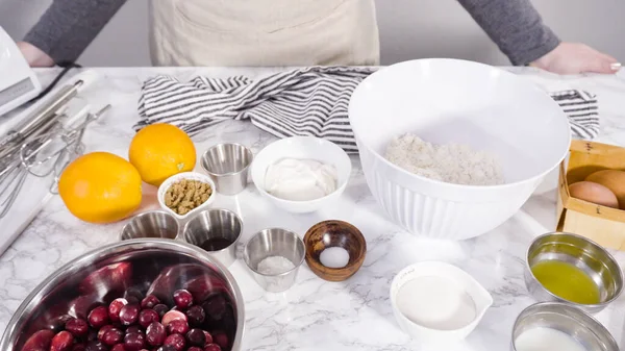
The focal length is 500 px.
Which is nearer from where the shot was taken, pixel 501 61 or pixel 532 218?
pixel 532 218

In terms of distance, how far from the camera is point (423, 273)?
646 mm

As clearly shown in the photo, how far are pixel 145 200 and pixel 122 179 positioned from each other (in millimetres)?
85

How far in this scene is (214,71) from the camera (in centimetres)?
108

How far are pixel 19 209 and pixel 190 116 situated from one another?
0.31 meters

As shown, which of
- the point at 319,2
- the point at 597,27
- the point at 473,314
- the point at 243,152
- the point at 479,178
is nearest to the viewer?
the point at 473,314

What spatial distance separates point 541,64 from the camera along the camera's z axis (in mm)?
1055

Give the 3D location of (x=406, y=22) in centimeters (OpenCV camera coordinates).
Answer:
(32, -51, 168)

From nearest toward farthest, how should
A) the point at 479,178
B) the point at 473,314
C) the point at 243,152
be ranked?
the point at 473,314, the point at 479,178, the point at 243,152

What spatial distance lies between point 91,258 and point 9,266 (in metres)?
0.19

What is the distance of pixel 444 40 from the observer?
171cm

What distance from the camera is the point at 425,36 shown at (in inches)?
67.1

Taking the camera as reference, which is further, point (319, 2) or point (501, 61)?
point (501, 61)

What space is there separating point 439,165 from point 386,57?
1093 mm

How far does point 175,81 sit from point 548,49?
2.49ft

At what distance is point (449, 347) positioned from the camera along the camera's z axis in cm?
60

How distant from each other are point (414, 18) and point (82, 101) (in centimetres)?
110

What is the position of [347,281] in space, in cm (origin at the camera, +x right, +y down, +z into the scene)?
(5, 14, 68)

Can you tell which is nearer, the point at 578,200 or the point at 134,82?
the point at 578,200

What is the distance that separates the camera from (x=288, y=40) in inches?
41.4

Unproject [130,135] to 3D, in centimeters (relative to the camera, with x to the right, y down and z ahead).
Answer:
(-34, -7, 93)

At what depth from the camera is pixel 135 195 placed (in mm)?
744

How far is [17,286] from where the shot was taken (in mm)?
685
